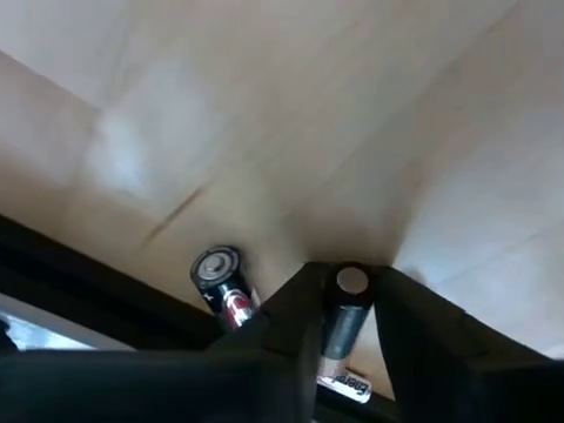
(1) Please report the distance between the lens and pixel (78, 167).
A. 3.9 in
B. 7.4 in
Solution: A. 3.9 in
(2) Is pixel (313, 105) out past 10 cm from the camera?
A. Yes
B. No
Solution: B. No
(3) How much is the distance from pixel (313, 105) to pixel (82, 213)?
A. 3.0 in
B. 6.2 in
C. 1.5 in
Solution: A. 3.0 in
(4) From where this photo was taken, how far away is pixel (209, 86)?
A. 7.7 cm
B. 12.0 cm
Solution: A. 7.7 cm
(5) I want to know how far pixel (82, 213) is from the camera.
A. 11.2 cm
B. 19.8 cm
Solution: A. 11.2 cm
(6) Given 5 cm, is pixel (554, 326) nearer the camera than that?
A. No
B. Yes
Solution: A. No
